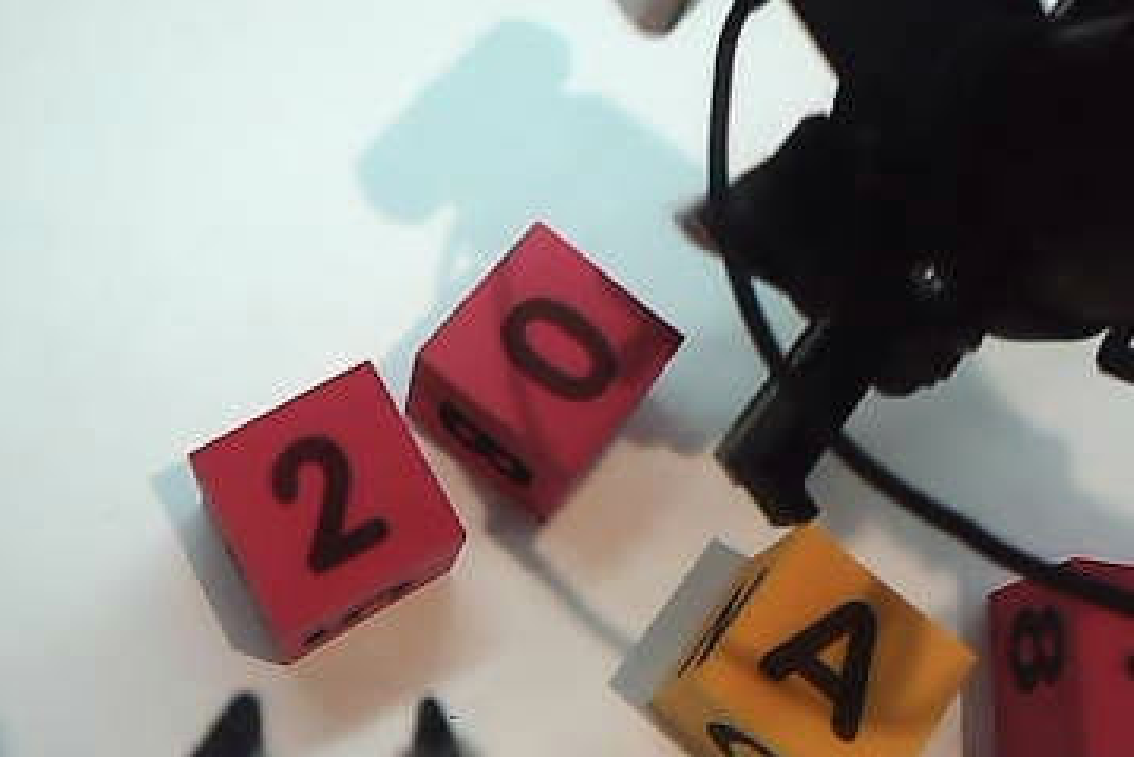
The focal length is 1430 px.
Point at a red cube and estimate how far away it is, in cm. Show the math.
Location: (334, 514)
Opposite edges: (273, 412), (380, 610)
Size in pixels = sqrt((380 - 273)^2 + (610 - 412)^2) = 225 px
Physical size ≈ 5.4 cm
Depth = focal length * physical size / size in pixels = 1430 * 5.4 / 225 = 34.3 cm
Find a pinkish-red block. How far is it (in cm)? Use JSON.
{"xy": [546, 356], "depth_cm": 36.2}
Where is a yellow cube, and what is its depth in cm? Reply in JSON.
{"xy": [812, 688], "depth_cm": 34.0}
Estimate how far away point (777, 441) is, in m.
0.270
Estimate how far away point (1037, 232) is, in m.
0.268
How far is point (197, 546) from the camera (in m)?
0.387
